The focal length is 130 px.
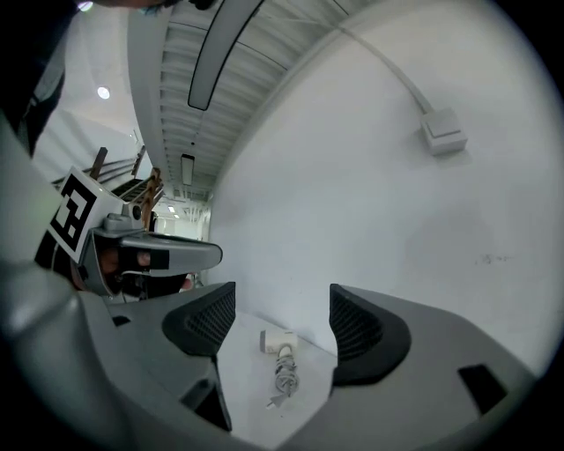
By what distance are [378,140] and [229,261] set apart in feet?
4.445

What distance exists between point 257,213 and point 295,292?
1.657 feet

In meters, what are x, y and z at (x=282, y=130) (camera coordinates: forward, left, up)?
(0.694, 0.003, 0.544)

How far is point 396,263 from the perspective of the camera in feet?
0.770

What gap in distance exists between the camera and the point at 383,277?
0.252 meters

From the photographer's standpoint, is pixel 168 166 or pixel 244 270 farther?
pixel 168 166

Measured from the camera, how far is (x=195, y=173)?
2.819 meters

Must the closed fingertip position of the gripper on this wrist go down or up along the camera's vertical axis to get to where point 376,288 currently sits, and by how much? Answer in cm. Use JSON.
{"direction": "down", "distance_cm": 10.1}

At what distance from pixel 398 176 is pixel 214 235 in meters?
2.282

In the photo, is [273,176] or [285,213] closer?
[285,213]

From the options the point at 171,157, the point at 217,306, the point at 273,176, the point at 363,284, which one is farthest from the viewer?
the point at 171,157

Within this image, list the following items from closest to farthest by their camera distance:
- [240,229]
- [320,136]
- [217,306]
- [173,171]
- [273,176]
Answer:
[217,306], [320,136], [273,176], [240,229], [173,171]

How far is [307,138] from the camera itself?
1.666 feet

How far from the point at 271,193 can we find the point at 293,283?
1.490ft

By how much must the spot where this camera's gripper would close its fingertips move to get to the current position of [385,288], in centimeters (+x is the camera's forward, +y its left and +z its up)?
(13.6, -24.1, -9.6)

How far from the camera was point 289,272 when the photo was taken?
0.520 m

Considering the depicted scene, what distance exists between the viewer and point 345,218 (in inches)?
13.83

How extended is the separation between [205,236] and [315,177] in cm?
330.3

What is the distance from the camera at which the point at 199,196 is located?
4.255 metres

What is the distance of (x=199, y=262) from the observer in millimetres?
126

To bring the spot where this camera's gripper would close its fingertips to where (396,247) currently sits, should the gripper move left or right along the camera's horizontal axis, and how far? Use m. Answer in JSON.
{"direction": "right", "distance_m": 0.256}

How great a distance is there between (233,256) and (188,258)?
1.085m

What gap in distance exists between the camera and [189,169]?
2.069 metres

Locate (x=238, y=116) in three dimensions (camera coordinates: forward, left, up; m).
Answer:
(1.387, 0.567, 1.358)

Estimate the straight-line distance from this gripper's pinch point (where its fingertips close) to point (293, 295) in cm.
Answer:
44.3

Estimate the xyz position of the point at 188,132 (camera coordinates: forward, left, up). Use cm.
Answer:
(152.5, 142.4, 136.5)

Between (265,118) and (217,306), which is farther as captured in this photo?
(265,118)
